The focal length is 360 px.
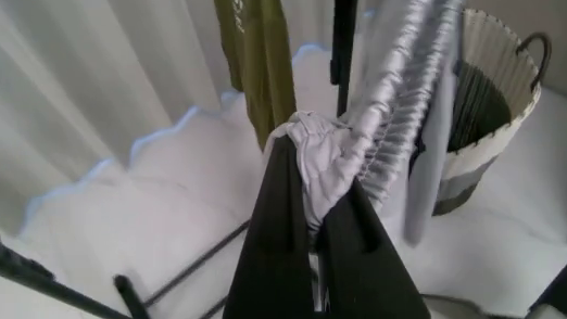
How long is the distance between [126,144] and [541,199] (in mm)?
1430

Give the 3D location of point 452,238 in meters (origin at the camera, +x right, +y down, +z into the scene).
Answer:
(0.504, 0.235, 1.077)

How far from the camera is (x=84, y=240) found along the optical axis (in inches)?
45.49

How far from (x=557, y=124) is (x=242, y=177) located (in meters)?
1.154

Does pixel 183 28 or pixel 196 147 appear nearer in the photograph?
pixel 183 28

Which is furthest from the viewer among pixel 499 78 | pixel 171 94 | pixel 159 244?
pixel 171 94

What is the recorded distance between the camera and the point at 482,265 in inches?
40.30

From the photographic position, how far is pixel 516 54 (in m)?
0.879

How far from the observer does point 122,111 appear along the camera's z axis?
125.2cm

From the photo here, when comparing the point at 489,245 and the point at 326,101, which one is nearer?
the point at 489,245

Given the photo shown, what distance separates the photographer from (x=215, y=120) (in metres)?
1.428

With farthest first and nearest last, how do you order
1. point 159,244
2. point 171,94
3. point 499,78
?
point 171,94 → point 159,244 → point 499,78

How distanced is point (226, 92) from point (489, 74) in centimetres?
93.6

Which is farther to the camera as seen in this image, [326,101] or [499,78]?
[326,101]

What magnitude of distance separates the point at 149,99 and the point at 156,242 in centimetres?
51.8

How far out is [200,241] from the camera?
43.97 inches

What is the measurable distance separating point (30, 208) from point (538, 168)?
176.1cm

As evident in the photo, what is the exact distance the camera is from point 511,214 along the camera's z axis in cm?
110.6

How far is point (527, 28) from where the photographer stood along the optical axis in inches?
53.27

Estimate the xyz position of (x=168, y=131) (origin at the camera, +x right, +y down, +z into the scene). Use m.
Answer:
(-0.464, -0.112, 1.413)

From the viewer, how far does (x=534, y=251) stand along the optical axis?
103.5 centimetres

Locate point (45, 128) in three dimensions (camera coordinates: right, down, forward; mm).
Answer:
(-773, -100, 1110)

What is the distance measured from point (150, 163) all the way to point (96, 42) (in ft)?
1.540
